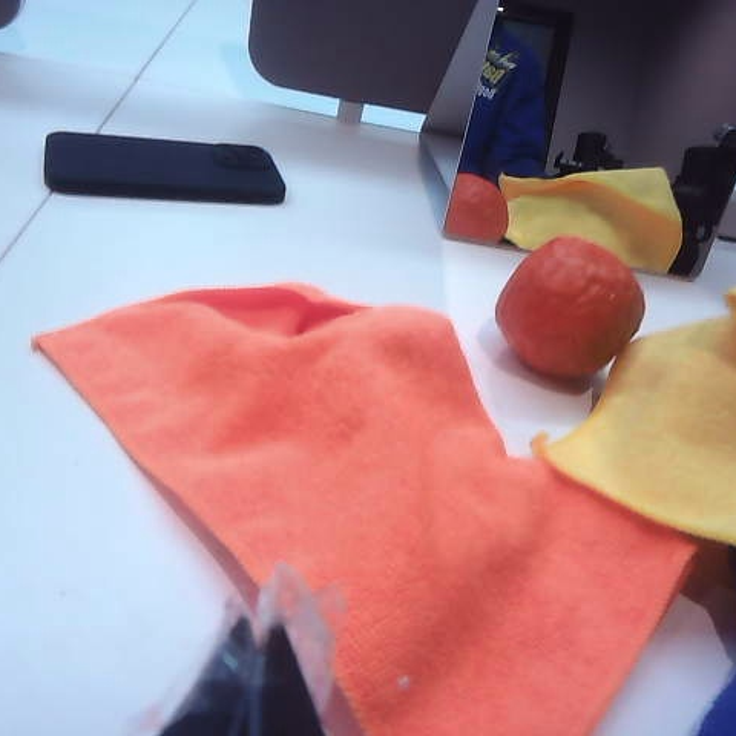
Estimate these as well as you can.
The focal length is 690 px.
**Say whether the orange fruit at [572, 302] is left of the gripper. Return JSON.**
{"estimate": false}

**How big is the sideways gap from the hand to the orange cloth at [316, 425], and which way? Use centimeters. Return JSON. Use signs: + is right.**
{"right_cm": 0.5}

**how much further forward from the fingertips to the orange fruit at [572, 302]
Use centimeters. Return JSON.**
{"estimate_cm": 25.2}

**How far ahead of your fingertips is the orange cloth at [316, 425], counting only the way the gripper faces? Use centimeters. Return JSON.**
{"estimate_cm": 16.1}

